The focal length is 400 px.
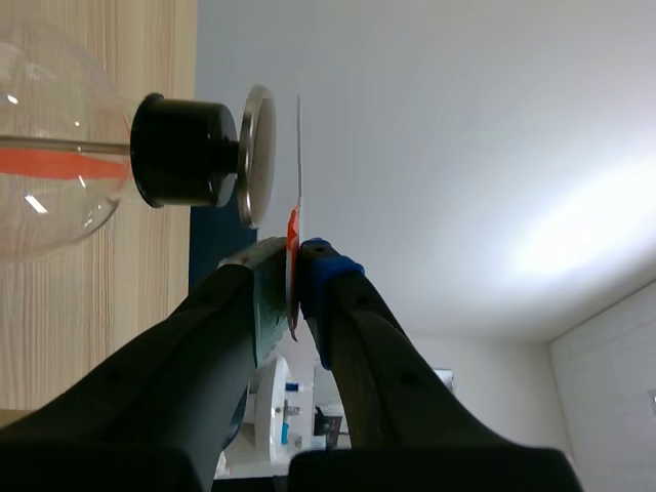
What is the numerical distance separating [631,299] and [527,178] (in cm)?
129.9

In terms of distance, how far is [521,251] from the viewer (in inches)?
70.79

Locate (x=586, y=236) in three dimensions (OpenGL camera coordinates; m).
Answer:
(1.057, 0.030, -1.663)

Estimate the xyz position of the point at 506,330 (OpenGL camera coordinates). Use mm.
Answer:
(1146, -579, -2654)

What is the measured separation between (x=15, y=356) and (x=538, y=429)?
9.799ft

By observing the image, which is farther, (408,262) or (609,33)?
(408,262)

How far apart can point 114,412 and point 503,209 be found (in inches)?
64.72

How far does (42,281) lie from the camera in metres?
0.252

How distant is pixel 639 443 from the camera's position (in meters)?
2.029

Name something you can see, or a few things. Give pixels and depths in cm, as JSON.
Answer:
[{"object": "matte black stopper", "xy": [179, 149], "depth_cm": 12.6}, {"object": "metal cap", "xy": [257, 154], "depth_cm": 12.5}]

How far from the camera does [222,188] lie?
0.139m

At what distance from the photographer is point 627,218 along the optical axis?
154.6cm

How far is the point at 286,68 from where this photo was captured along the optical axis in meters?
1.056

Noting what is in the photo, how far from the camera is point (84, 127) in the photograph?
285 millimetres

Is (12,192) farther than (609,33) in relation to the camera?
No

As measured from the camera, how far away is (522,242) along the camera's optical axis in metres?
1.739

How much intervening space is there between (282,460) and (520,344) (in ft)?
5.837

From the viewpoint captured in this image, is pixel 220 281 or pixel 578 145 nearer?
pixel 220 281
